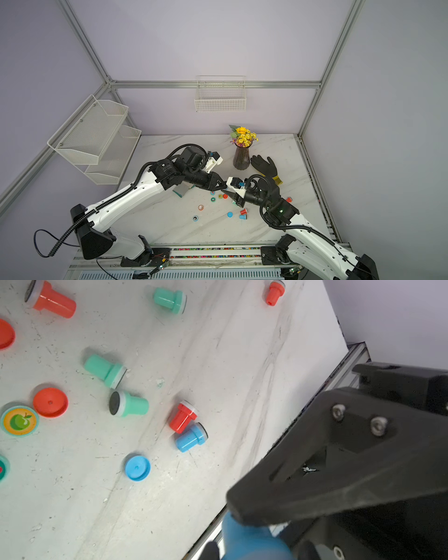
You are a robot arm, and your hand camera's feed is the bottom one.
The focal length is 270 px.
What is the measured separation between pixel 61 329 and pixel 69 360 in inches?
1.12

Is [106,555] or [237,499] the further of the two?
[106,555]

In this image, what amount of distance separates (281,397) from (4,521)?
1.183 feet

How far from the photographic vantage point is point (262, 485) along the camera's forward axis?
9.7cm

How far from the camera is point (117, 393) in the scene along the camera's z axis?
0.299 metres

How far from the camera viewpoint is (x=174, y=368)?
0.352 m

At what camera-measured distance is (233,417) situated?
1.322 ft

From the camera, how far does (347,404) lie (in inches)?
4.64

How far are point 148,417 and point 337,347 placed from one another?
424mm

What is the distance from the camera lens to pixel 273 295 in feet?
1.397

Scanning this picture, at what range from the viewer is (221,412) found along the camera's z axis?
0.391m

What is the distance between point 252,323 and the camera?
0.421 metres

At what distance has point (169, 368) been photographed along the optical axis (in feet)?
1.146

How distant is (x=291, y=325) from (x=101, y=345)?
31.0 centimetres

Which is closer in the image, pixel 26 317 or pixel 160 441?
pixel 26 317

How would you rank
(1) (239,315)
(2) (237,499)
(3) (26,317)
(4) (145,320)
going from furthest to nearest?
(1) (239,315), (4) (145,320), (3) (26,317), (2) (237,499)

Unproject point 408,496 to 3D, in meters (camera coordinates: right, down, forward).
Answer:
(0.065, 0.025, 0.089)

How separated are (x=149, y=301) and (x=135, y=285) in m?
0.021

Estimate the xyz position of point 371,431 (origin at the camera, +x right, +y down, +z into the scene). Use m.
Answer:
(0.061, 0.004, 0.106)

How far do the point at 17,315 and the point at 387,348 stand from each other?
0.642 m

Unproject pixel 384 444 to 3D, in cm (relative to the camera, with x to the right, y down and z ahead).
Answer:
(5.8, 0.8, 9.2)

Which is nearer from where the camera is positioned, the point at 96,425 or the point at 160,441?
the point at 96,425

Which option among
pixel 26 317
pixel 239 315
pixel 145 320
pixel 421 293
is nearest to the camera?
pixel 26 317
